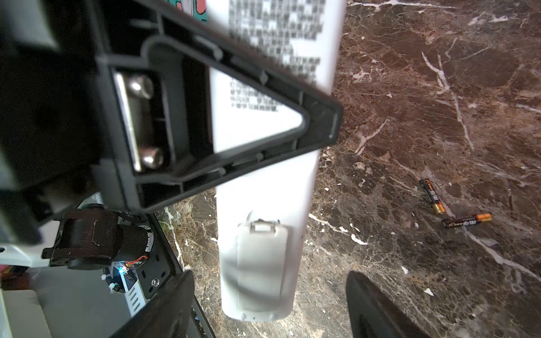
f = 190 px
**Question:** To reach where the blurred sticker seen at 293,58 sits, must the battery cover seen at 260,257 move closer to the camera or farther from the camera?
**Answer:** closer

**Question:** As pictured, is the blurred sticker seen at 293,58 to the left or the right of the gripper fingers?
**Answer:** right

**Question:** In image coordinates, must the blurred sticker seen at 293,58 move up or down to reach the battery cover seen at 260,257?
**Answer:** down

